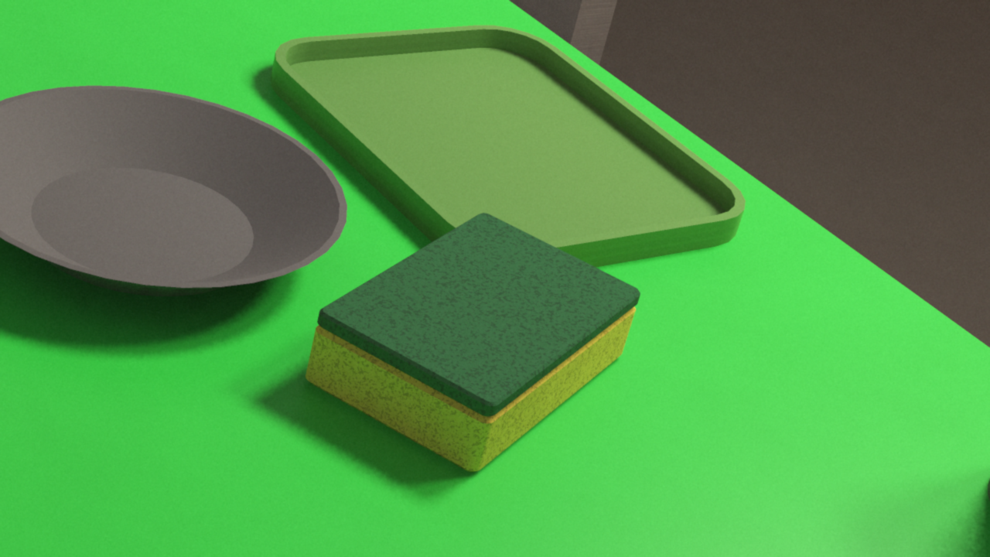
Query: How far from the camera would you say the sponge seen at [472, 339] is in centimetres?
Result: around 63.7 centimetres
Query: What is the depth value of the plate seen at [160, 190] in centimetres?
Result: around 72.7 centimetres
Query: Determine whether the spot at pixel [634, 121] is positioned farther from the camera than the spot at pixel [582, 265]. Return a boolean.
Result: true
Query: Find out if the tray seen at [505, 141] is farther than 100 centimetres from the camera
Return a boolean.
Result: false
Query: So how far away from us is the spot at pixel [494, 299] in this picture in centimetres?
Result: around 66.3 centimetres
Query: Depth of the spot at pixel [602, 124] from the viewer in centimetres?
Result: around 87.4 centimetres
